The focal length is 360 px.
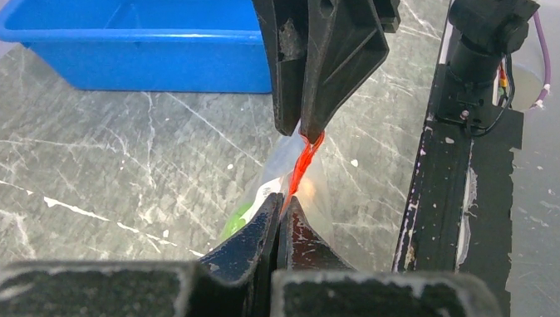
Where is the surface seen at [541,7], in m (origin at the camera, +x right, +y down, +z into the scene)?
(0.455, -0.264, 0.594)

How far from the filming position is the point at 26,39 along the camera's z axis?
45.7 centimetres

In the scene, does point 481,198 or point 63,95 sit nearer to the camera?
point 481,198

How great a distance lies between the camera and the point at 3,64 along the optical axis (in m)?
0.63

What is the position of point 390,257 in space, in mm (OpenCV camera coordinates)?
(121, 108, 384)

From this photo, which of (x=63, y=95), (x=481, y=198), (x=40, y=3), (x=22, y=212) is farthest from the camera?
(x=63, y=95)

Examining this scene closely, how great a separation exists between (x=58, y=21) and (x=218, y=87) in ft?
0.87

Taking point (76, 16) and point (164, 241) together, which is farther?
point (76, 16)

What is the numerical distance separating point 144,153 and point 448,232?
0.40 m

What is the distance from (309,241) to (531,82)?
0.56 m

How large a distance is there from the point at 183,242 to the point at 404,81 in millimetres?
381

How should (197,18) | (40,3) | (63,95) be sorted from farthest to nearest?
(197,18), (63,95), (40,3)

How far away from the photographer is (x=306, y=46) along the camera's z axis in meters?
0.22

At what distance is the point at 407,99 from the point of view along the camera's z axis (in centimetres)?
50.9

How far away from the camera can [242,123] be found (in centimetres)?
51.0

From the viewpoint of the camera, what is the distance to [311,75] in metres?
0.20

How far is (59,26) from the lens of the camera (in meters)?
0.55

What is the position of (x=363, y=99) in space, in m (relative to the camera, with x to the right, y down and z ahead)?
(0.122, -0.086, 0.515)

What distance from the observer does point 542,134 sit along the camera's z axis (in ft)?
1.47

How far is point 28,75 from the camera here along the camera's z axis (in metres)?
0.61

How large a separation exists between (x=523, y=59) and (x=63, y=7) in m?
0.71

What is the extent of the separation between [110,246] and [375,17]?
0.38m

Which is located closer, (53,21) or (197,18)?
(53,21)
